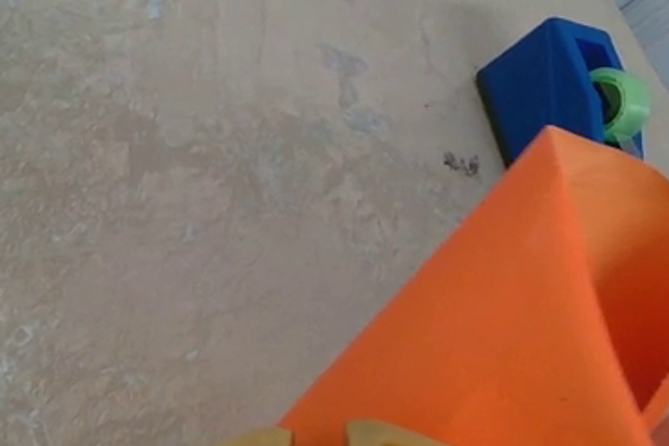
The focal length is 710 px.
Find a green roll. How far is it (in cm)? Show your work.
Pixel: (619, 102)
Endpoints: (617, 70), (632, 142)
Apparent size = √((632 − 617)² + (142 − 70)²) = 74 px
Physical size ≈ 4.4 cm
Distance = focal length × physical size / apparent size = 710 × 4.4 / 74 = 42.2 cm
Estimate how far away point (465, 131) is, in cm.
43.5
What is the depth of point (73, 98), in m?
0.296
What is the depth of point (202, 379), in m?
0.273
